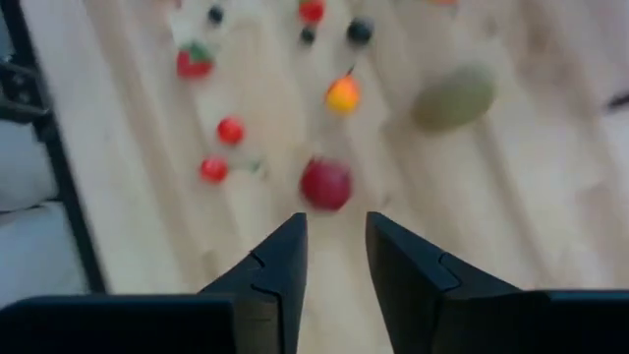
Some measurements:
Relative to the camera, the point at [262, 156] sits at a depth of 31.5 cm.
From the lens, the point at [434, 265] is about 7.0 cm away.
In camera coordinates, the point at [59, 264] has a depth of 32.2 cm.
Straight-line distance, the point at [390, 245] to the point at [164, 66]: 32.1 cm.
